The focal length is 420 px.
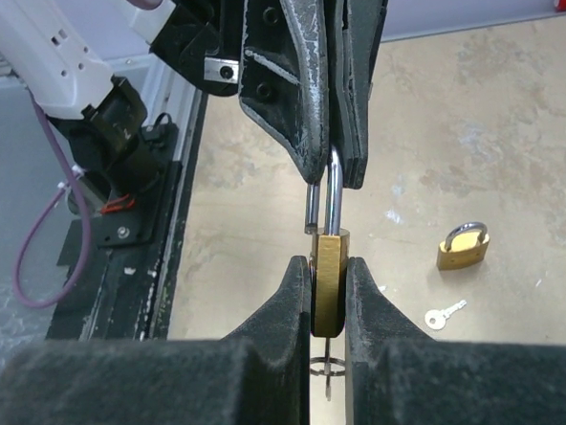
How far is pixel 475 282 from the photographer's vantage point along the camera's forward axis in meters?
0.389

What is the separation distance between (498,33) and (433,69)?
0.125m

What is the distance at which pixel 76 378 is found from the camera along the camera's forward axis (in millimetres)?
35

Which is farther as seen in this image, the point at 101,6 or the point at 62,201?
the point at 101,6

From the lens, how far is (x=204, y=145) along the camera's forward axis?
59.8 centimetres

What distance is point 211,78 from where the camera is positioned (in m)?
0.196

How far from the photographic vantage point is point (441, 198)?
0.453 metres

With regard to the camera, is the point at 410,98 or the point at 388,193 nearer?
the point at 388,193

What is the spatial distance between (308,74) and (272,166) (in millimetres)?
414

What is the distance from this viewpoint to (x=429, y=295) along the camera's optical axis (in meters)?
0.395

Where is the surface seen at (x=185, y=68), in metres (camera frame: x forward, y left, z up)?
(0.294, 0.065, 0.098)

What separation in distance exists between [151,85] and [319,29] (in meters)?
0.624

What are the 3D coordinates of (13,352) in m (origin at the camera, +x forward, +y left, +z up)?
(0.468, 0.282, -0.148)

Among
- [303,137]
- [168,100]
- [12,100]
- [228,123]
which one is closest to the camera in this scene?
[303,137]

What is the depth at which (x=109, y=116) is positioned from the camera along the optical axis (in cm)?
45.5

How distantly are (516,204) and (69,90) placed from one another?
466 mm

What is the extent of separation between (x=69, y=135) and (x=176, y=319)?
0.219m

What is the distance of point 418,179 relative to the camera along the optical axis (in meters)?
0.476

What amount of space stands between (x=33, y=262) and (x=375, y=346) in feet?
1.848

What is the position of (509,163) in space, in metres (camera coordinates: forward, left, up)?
(0.458, -0.264, 0.058)

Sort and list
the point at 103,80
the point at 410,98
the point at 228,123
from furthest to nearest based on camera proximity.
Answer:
the point at 228,123, the point at 410,98, the point at 103,80

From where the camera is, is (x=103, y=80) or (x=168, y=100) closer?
(x=103, y=80)

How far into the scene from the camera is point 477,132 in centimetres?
49.5
